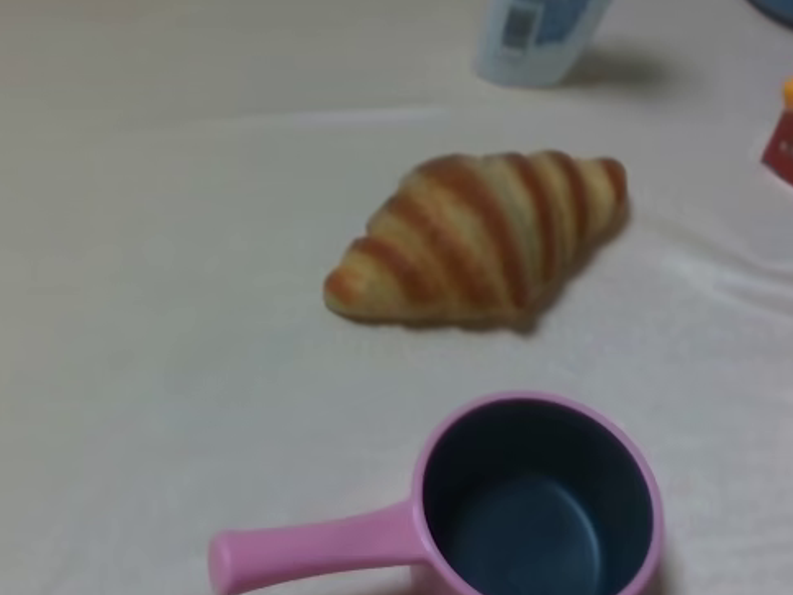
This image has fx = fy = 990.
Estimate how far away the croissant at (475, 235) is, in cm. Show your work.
Real size ~ 7.0 cm
Endpoints: (475, 156), (475, 323)
Apparent size = 323 - 156 = 167 px
Depth = focal length * real size / apparent size = 990 * 7.0 / 167 = 41.5 cm
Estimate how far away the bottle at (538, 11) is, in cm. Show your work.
Real size ~ 5.1 cm
Endpoints: (491, 1), (597, 25)
Apparent size = sqrt((597 - 491)**2 + (25 - 1)**2) = 109 px
Depth = focal length * real size / apparent size = 990 * 5.1 / 109 = 46.3 cm
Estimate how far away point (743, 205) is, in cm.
46.7
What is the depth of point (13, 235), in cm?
44.7
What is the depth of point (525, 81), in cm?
49.8
